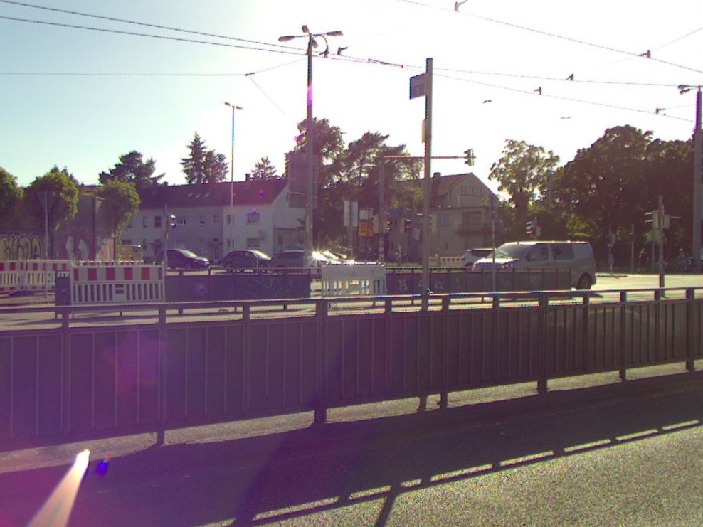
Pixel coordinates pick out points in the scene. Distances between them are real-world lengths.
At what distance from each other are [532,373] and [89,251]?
2336cm

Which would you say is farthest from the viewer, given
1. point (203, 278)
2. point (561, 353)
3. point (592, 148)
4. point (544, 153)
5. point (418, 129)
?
point (544, 153)

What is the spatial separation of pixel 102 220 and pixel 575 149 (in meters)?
57.8

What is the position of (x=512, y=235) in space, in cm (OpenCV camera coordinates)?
(1721, -303, 8178)

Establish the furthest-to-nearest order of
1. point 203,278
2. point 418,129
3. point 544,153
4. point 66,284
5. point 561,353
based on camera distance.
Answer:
point 544,153, point 203,278, point 66,284, point 561,353, point 418,129

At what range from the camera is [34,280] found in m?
21.6

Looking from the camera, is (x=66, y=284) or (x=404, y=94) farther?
(x=66, y=284)

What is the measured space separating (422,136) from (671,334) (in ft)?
15.3

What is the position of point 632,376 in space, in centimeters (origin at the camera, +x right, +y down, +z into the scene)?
(296, 117, 828)

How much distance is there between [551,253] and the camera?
27572 millimetres

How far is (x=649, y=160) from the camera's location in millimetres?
70571

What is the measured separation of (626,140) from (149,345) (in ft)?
250

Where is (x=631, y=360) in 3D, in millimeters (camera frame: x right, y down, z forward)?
(3146, 1067, 8833)

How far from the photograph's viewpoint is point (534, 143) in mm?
79232

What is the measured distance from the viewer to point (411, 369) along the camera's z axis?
21.0 feet

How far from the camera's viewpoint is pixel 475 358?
22.8 feet

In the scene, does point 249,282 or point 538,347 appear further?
point 249,282

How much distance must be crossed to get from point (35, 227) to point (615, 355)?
21068 mm

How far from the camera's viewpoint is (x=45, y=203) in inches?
946

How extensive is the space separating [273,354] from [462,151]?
35.8 metres

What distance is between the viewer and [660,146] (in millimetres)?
70442

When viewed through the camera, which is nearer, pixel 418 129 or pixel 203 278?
pixel 418 129

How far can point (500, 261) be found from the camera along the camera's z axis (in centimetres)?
2699
